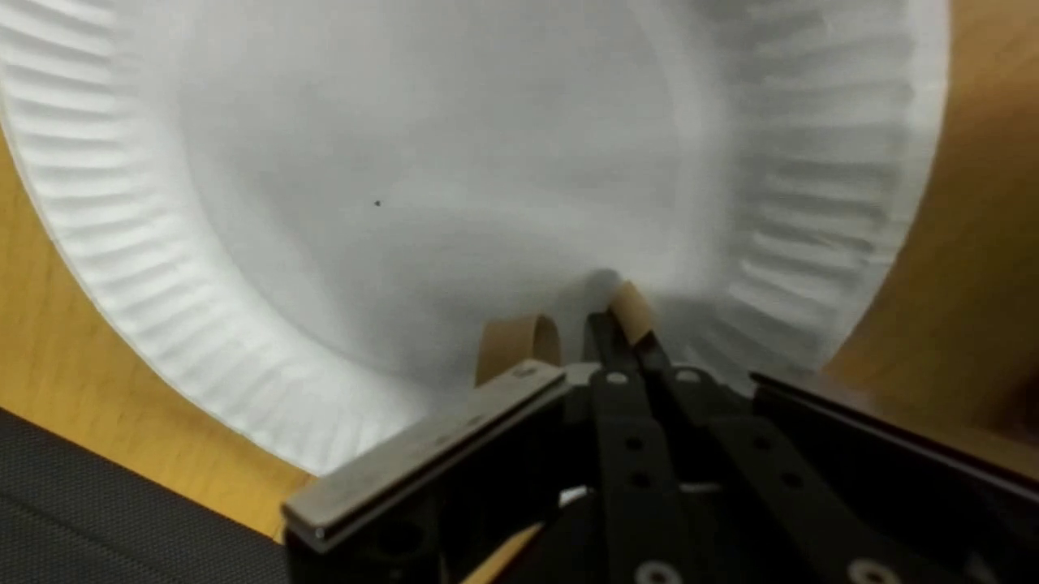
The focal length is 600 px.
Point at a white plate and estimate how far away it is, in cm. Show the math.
Position in the image: (341, 146)
Opposite edges: (50, 237), (905, 237)
Apparent size = 905 - 50 = 855 px
Actual size ≈ 22.1 cm
Distance from the camera = focal length × actual size / apparent size = 600 × 22.1 / 855 = 15.5 cm
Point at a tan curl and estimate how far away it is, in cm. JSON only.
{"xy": [505, 345], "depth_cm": 14.9}
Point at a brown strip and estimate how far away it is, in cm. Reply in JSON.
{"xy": [632, 310], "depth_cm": 15.7}
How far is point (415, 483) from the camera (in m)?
0.090
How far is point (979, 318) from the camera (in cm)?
15.1
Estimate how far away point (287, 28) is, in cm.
14.6
